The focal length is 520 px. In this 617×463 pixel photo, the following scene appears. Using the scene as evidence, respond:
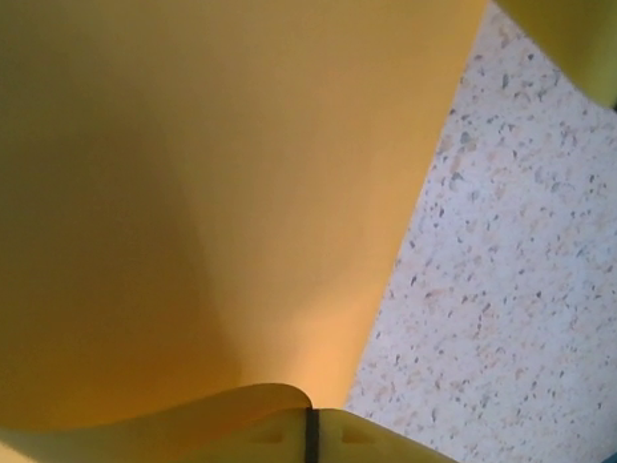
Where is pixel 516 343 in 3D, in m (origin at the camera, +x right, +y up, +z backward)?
(0.072, -0.039, -0.177)

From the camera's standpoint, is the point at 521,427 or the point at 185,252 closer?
the point at 185,252

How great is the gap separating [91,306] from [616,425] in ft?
0.96

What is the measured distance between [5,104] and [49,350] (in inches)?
1.63

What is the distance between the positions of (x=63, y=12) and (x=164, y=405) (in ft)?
0.24

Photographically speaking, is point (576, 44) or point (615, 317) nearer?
point (576, 44)

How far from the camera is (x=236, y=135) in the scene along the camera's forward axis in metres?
0.09

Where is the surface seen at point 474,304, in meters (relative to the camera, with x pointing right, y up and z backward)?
(0.049, -0.022, -0.153)

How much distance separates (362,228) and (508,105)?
0.05 meters

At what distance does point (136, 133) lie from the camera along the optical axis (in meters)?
0.08

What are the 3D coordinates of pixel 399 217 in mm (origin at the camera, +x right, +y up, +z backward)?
(21, 3, -121)

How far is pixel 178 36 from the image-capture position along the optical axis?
0.08m

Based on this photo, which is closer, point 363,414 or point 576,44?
point 576,44

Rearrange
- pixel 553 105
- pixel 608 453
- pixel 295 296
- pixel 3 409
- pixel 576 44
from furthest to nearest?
pixel 608 453, pixel 553 105, pixel 295 296, pixel 3 409, pixel 576 44

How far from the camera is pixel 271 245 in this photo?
4.09 inches

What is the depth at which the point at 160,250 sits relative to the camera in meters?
0.09

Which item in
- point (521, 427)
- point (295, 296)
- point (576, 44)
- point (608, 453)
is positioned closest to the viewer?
point (576, 44)

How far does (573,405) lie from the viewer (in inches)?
9.05

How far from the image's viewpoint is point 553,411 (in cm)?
22.1

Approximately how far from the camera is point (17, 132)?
0.07 meters

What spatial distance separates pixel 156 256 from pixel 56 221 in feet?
0.06

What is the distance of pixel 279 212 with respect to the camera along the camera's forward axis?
0.10 metres
